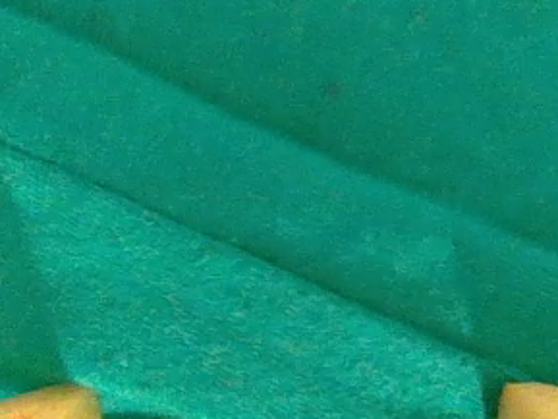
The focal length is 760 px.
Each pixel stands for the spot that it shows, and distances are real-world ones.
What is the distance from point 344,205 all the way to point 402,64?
1.7 cm

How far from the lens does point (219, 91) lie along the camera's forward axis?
3.38 inches

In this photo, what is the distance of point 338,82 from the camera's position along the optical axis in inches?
3.35

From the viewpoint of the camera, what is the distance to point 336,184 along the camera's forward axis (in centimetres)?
8.6

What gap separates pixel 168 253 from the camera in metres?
0.087

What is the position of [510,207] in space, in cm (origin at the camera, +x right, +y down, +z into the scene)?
(2.7, 0.0, 8.9)

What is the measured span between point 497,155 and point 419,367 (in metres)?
0.027

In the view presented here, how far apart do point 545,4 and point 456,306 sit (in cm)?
3.6

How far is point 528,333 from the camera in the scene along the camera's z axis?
9.0 cm

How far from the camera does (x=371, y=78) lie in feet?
0.279

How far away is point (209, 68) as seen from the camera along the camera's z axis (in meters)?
0.085

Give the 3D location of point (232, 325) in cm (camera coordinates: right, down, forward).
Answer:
(-0.5, 1.3, 8.9)

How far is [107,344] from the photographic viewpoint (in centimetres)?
8.9

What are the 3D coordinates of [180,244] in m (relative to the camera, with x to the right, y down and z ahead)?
(-0.011, 0.004, 0.087)

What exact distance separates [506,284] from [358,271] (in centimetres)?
1.7

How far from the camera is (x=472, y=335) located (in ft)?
0.298

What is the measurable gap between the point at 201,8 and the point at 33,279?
1.42 inches

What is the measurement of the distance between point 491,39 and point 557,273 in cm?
2.9
